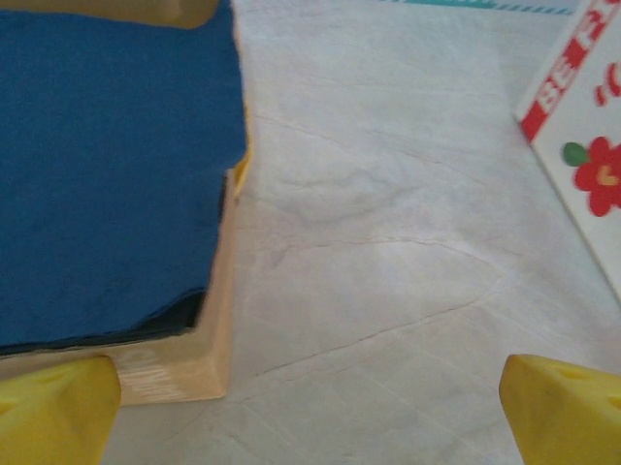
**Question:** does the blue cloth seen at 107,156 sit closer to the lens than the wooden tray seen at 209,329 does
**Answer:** nope

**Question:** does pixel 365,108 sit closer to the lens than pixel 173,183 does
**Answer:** nope

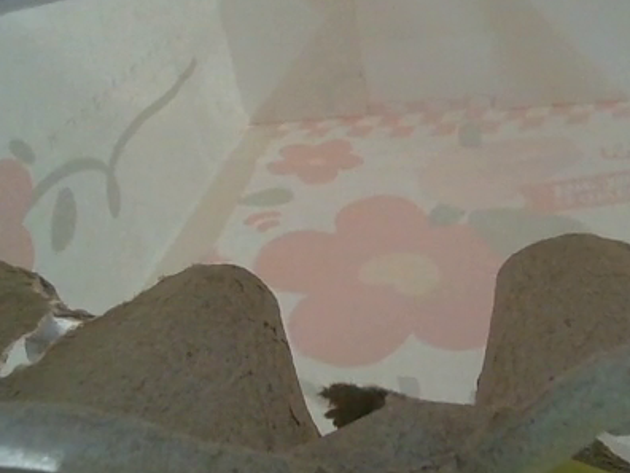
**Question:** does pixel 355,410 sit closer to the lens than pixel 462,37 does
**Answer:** yep

